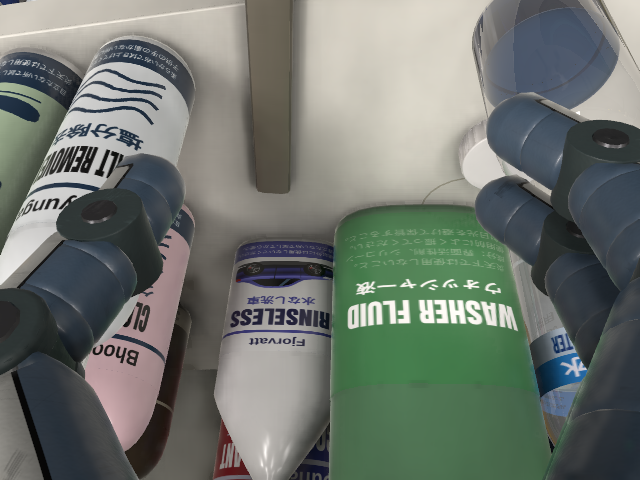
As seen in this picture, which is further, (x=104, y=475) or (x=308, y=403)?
(x=308, y=403)

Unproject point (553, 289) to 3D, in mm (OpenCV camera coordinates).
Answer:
(43, 9, 100)

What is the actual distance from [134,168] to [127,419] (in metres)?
0.244

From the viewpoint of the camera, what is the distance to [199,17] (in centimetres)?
28.9

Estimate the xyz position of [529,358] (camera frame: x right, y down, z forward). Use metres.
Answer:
(0.130, 0.073, 0.337)

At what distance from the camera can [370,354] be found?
33.2 centimetres

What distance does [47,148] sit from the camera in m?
0.282

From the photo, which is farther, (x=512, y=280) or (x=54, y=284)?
(x=512, y=280)

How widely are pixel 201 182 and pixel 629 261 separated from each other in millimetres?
344

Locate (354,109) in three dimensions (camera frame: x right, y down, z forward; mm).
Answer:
(21, -80, 334)

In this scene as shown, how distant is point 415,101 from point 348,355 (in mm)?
160

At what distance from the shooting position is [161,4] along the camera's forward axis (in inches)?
11.63

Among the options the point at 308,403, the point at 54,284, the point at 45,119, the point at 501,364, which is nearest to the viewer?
the point at 54,284

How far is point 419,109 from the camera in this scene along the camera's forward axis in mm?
332

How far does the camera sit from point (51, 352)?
8.0cm

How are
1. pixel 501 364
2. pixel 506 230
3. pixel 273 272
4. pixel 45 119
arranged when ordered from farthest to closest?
pixel 273 272 → pixel 501 364 → pixel 45 119 → pixel 506 230

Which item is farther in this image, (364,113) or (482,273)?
(482,273)

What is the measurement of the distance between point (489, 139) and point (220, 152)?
0.281m

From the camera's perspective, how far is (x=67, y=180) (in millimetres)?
229

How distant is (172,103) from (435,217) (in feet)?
0.653

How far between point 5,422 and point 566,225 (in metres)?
0.096

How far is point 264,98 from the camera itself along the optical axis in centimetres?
31.5

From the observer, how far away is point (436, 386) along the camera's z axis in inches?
12.38
